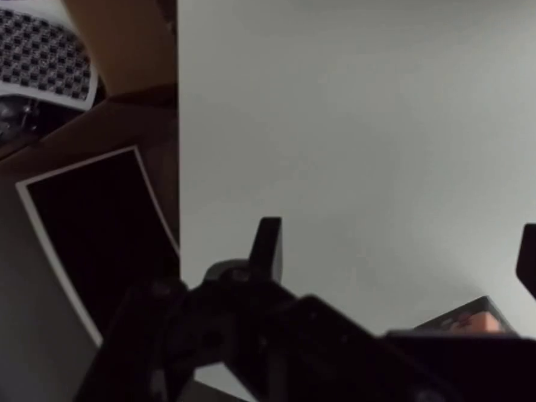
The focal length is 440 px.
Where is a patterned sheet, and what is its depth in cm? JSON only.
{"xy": [28, 52], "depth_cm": 108.2}
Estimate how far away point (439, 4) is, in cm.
50.2
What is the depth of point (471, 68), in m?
0.511
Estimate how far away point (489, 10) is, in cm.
48.7
